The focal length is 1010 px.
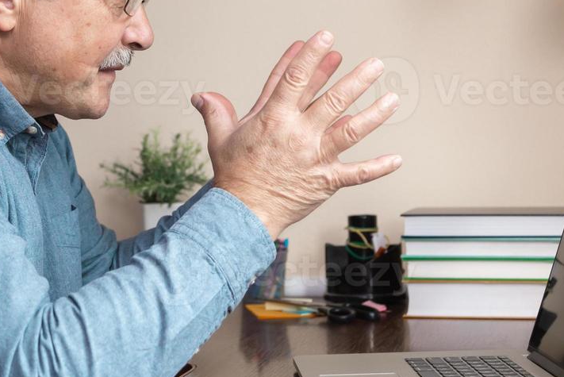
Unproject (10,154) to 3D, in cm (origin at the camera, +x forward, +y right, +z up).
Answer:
(114, -31, 4)

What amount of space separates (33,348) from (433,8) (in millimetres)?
1117

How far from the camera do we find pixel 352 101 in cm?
102

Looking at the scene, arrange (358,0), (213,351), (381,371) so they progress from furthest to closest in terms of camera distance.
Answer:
(358,0), (213,351), (381,371)

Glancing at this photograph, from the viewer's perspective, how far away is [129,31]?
1228 millimetres

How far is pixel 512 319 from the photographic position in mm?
1510

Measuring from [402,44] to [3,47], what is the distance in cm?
82

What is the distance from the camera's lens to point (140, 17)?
124cm

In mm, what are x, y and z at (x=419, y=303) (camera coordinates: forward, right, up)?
(1544, 205, -171)

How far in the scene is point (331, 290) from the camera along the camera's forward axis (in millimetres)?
1676

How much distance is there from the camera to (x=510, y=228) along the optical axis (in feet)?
4.92

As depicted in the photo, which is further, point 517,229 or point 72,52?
point 517,229

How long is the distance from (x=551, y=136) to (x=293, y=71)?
0.85 metres

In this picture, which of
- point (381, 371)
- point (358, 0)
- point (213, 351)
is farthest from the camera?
point (358, 0)

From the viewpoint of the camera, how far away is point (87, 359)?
0.84m

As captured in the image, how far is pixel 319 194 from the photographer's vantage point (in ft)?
3.34

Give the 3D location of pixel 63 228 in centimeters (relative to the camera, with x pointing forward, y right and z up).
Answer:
(134, -29, -5)

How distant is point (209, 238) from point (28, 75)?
0.37 m

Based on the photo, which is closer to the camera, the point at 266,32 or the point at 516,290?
the point at 516,290

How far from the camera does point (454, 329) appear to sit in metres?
1.43

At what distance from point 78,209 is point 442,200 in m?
0.66

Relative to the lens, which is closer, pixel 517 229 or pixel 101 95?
pixel 101 95

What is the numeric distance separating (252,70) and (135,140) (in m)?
0.26
